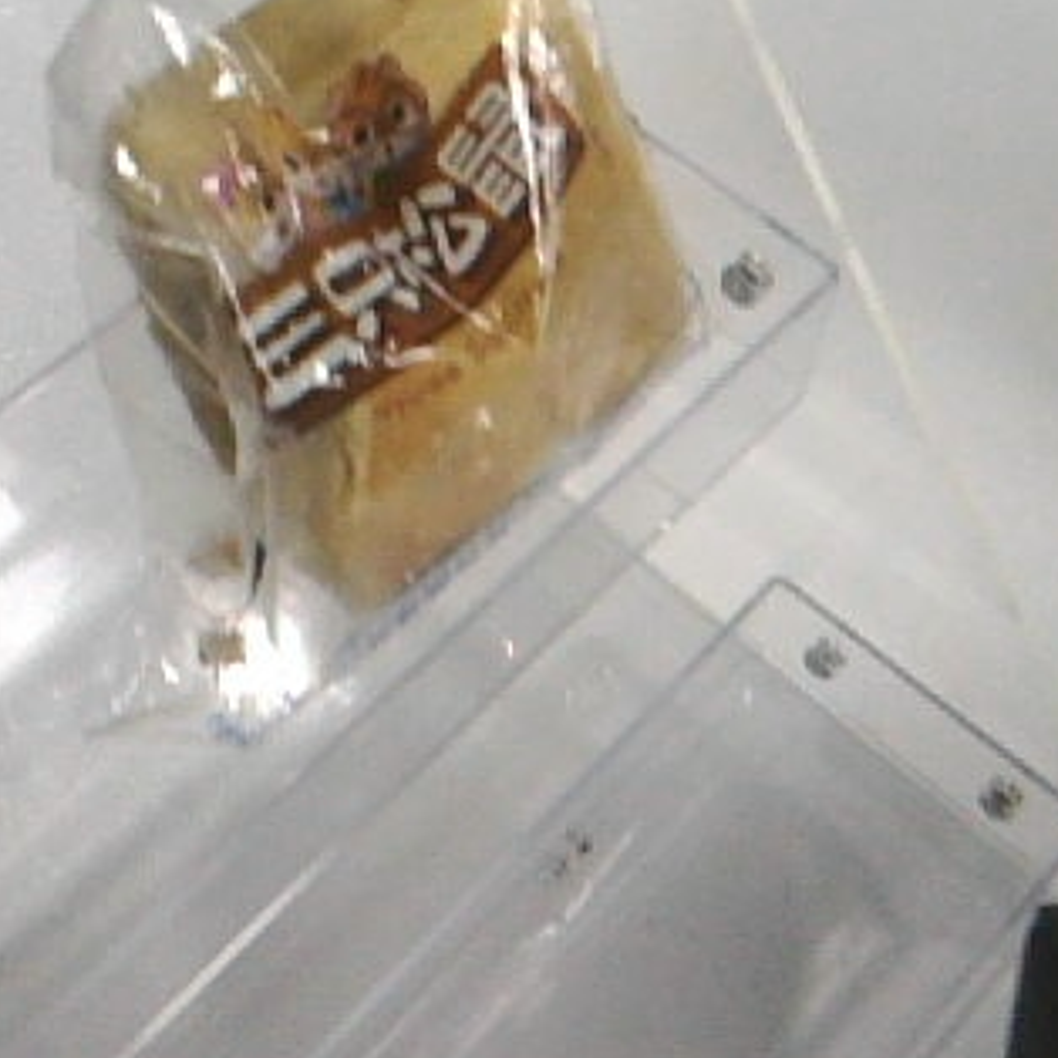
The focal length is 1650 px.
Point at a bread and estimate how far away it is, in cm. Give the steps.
Position in the image: (395, 439)
Edges: (252, 9), (548, 464)
Size in the image = √((548 - 252)² + (464 - 9)²) = 543 px
True size ≈ 7.6 cm
Depth = focal length · true size / size in the image = 1650 · 7.6 / 543 = 23.1 cm
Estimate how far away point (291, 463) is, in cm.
22.7
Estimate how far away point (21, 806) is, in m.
0.356
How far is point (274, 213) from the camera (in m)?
0.209
